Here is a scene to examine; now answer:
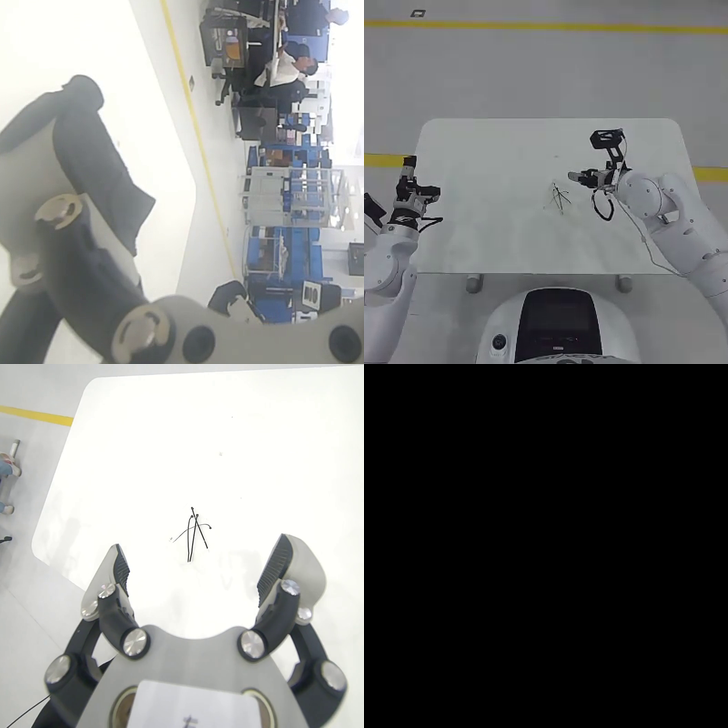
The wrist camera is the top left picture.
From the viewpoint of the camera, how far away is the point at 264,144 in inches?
215.16

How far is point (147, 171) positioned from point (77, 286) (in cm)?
60.4

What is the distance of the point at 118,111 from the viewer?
0.56m

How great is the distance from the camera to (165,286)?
0.85 m

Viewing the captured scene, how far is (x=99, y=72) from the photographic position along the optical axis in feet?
1.63

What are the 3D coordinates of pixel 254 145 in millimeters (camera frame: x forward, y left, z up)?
(5537, -1204, 596)

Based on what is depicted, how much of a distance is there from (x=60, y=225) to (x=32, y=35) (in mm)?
351

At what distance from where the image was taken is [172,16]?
7.291 ft

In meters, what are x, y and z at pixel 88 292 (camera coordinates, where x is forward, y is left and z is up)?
(0.084, 0.017, -0.020)

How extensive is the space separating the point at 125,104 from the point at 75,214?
508 millimetres

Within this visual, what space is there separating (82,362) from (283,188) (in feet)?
16.09

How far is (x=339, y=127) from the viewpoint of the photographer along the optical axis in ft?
19.59

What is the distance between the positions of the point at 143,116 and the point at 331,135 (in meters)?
5.78

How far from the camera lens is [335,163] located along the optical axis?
6.16 meters

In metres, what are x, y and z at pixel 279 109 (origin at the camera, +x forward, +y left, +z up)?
(4.396, -1.309, 0.968)

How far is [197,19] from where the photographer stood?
106.63 inches

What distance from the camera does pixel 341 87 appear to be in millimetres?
5599
